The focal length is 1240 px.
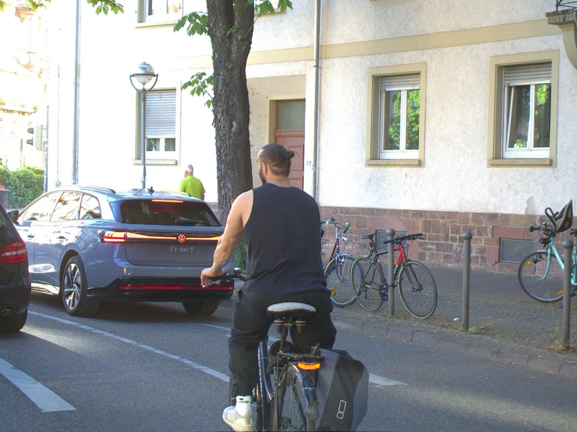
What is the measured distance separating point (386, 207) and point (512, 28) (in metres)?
4.19

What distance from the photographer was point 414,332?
13163mm

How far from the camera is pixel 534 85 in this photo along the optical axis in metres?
19.9

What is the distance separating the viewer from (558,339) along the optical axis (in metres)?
12.5

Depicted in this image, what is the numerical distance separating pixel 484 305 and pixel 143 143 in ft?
44.3

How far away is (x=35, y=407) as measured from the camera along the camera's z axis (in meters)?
8.61

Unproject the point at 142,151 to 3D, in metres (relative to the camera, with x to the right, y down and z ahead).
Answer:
(-3.23, -1.43, 27.41)

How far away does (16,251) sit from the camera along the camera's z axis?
12078 mm

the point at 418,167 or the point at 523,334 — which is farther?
the point at 418,167

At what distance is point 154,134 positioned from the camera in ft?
77.6

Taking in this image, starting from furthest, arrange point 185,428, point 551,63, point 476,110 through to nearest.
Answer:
point 476,110, point 551,63, point 185,428

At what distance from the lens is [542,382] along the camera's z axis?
10360 millimetres

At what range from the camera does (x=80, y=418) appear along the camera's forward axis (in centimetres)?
816

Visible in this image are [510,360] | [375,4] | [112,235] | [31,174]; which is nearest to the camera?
[510,360]

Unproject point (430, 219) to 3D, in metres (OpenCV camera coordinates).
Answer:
(2.47, 0.05, 21.51)

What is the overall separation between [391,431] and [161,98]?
65.6 ft

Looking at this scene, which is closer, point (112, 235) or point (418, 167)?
point (112, 235)

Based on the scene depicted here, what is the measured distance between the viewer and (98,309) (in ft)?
46.6

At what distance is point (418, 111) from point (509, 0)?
289 cm

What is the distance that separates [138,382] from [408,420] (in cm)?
249

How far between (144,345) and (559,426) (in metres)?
4.76

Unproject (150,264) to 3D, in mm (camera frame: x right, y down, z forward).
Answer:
(-1539, 537, 13808)
